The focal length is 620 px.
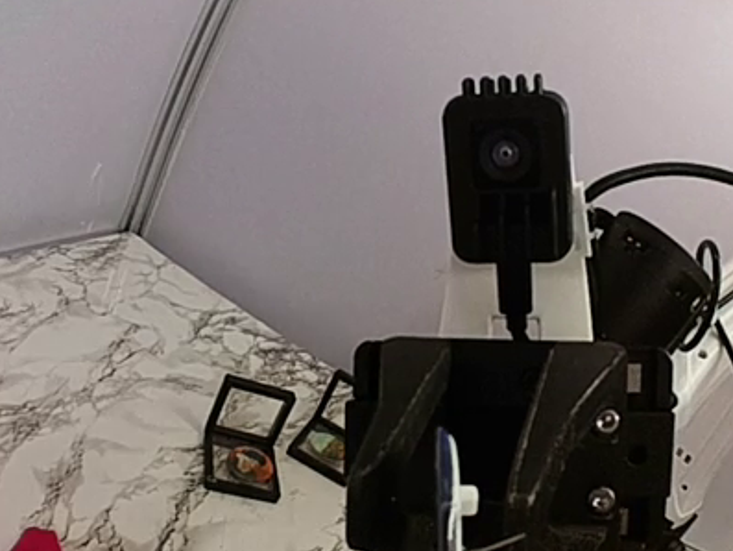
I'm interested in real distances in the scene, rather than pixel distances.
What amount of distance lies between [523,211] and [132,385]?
51.9 centimetres

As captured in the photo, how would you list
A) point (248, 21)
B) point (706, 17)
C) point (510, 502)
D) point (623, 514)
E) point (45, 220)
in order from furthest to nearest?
point (248, 21), point (45, 220), point (706, 17), point (623, 514), point (510, 502)

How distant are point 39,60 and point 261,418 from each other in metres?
0.464

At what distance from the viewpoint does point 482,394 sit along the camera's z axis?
176mm

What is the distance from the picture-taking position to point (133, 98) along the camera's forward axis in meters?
0.788

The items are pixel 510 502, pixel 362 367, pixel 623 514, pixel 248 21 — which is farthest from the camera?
pixel 248 21

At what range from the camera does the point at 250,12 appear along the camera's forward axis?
815 millimetres

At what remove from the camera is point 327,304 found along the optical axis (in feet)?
2.764

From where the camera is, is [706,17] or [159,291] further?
[159,291]

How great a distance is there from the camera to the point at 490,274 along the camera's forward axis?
19.2cm

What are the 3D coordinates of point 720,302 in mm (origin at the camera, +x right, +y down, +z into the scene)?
(214, 18, 336)

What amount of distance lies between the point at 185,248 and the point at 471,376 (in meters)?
0.797

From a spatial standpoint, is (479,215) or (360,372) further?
(360,372)

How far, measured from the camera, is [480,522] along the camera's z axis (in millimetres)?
169

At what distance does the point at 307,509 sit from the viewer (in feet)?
1.792

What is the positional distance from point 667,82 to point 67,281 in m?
0.746

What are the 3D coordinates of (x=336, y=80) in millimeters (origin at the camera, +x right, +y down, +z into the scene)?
(-42, -252, 786)

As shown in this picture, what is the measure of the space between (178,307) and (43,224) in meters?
0.216

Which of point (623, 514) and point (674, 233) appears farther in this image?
point (674, 233)

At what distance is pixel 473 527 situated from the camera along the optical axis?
169 mm

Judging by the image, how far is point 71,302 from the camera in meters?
0.661

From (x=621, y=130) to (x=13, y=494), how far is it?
70.9cm

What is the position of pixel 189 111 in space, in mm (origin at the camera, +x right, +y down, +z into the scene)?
(-263, -235, 870)
